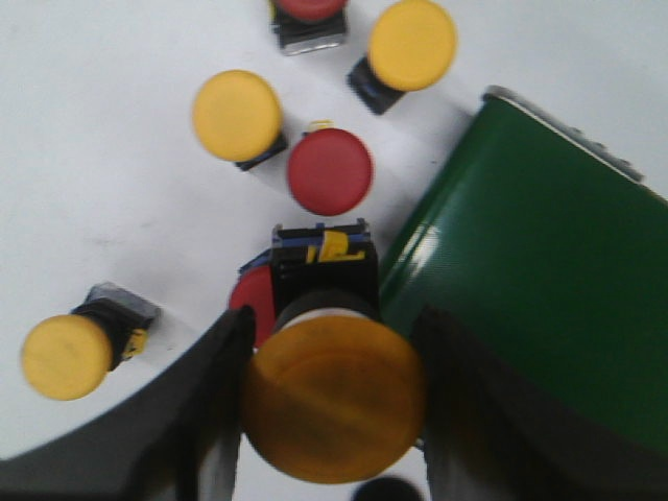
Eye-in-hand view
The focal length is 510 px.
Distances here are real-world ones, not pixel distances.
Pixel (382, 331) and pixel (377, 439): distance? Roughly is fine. 0.02 metres
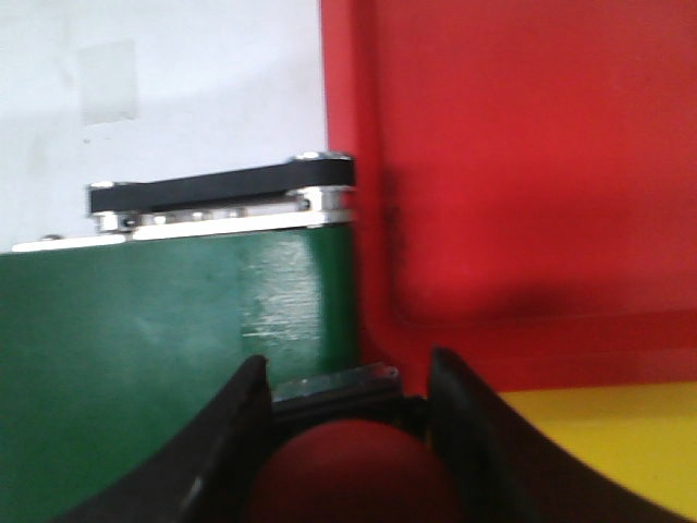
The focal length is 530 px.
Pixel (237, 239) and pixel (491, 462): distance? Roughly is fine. 0.14 metres
